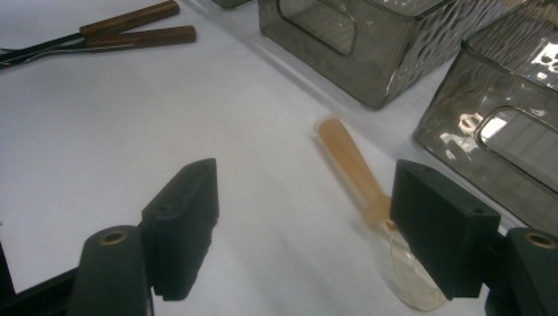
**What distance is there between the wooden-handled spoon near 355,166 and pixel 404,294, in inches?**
2.9

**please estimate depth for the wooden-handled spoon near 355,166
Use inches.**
7.1

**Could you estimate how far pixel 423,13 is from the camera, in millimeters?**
167

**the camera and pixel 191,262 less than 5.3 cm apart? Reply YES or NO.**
NO.

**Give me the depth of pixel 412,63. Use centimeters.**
20.5

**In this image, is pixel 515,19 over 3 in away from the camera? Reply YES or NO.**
YES.

